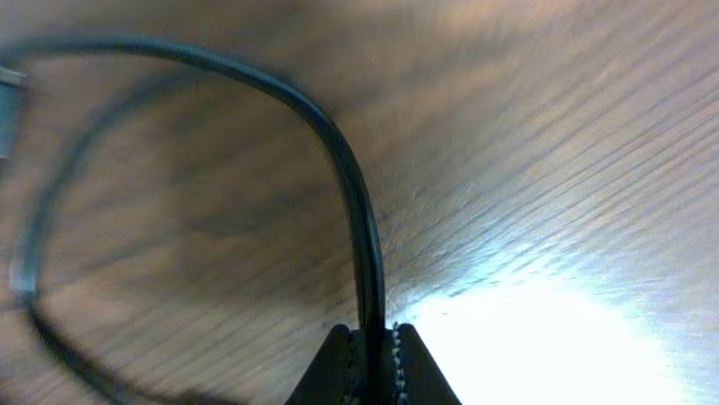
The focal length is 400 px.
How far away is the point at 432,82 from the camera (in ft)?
0.38

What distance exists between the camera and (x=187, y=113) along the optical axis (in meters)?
0.12

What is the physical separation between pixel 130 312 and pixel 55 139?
57 millimetres

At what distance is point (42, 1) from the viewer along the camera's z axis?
118 millimetres

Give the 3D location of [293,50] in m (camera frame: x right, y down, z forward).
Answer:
(-0.019, -0.043, 0.116)

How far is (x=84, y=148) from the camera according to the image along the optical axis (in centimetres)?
12.2

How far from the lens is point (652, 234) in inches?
4.60

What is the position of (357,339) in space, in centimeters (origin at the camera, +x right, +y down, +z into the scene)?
(0.0, 3.2, 9.3)

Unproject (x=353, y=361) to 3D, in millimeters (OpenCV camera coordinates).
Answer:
(-1, 33, 84)

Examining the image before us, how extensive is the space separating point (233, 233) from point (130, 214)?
0.104ft

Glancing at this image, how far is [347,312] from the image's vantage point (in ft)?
0.41

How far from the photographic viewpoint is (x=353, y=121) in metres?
0.12

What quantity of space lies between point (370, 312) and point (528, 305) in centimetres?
4.9

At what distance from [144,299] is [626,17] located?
0.17m

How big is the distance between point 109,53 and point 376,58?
0.08 m

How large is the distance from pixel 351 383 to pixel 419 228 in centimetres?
5.4

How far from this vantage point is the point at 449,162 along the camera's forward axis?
117mm

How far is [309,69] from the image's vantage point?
116mm
